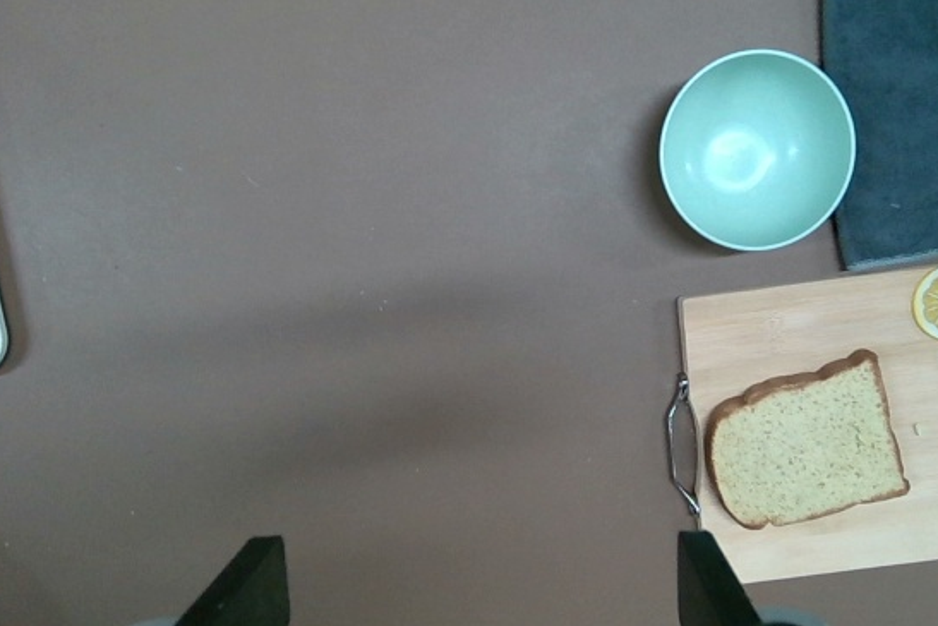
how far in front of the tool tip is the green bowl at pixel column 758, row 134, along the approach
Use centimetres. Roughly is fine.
33
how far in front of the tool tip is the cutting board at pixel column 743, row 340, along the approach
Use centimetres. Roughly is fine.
34
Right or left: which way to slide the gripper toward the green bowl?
right
